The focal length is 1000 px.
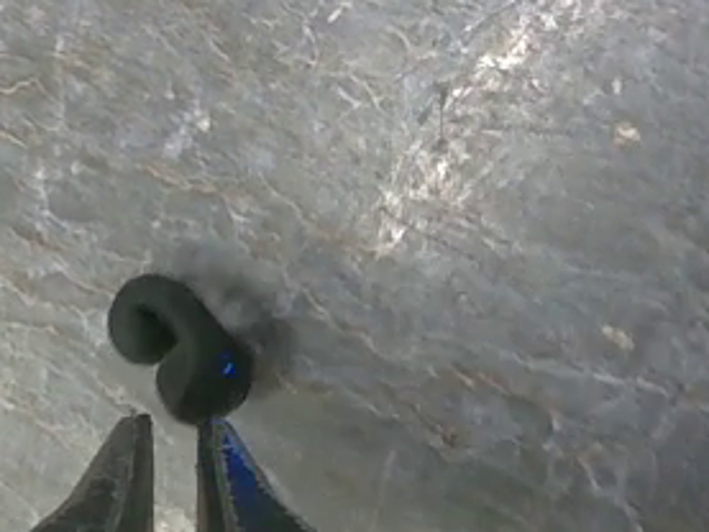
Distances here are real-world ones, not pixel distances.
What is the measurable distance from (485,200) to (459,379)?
26 millimetres

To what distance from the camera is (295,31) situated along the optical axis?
0.153m

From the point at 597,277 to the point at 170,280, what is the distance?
0.223 feet

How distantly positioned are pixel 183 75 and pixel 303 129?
0.078ft

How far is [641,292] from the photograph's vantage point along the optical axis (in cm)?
13.6

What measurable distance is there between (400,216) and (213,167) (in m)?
0.033

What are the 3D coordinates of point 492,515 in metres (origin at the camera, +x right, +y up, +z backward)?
(0.019, -0.036, -0.147)

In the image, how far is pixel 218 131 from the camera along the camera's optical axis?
0.160 m

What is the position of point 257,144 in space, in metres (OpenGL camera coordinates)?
(-0.015, 0.019, -0.157)

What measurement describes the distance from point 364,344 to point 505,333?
0.021 metres

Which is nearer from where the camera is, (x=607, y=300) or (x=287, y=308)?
(x=607, y=300)

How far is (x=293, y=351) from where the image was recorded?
0.158 metres

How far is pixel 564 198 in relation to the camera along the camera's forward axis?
139 millimetres

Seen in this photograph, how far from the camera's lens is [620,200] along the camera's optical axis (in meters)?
0.136

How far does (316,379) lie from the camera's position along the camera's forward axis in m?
0.157

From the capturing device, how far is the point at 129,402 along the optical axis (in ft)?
0.568

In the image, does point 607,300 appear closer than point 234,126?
Yes

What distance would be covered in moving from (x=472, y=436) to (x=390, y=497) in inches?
0.66

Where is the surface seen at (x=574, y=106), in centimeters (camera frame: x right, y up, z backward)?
(2.8, 2.1, -13.7)

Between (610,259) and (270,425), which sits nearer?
(610,259)

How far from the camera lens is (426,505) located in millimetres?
151
